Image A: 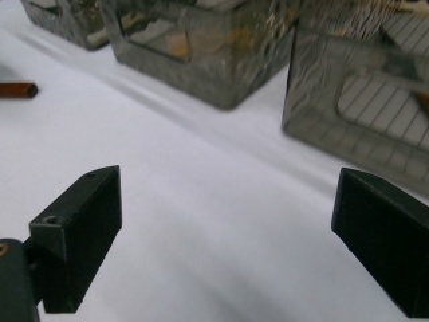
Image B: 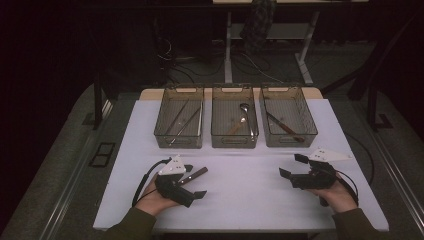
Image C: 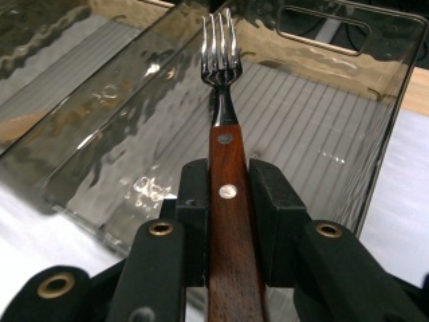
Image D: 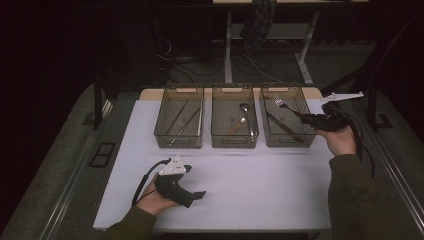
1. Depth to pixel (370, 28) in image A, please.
It's about 28.2 cm away.
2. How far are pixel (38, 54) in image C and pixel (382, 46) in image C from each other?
roughly 35.3 cm
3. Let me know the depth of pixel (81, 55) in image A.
It's about 30.8 cm away.
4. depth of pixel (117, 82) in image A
Maybe 26.7 cm.
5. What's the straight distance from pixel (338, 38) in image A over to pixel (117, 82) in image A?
19.4 cm or so.
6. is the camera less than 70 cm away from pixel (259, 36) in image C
Yes
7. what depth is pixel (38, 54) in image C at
Estimated at 31.9 cm.
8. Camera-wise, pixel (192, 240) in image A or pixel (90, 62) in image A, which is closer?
Pixel (192, 240) in image A is nearer.
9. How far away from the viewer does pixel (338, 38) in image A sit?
Around 14.5 cm.
